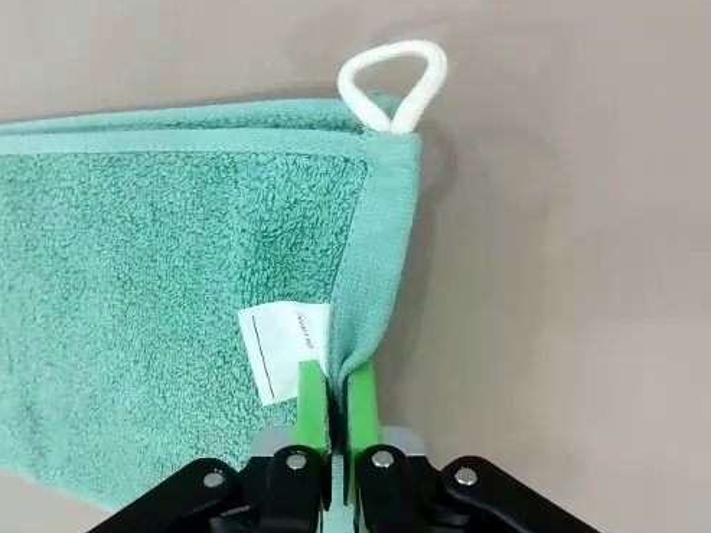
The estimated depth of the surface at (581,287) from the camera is 0.179 m.
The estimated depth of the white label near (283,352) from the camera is 0.144 m.
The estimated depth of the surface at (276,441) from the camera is 0.114 m.
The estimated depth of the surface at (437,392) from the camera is 0.194 m.
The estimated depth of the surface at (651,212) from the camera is 0.170 m.
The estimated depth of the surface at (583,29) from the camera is 0.156 m.
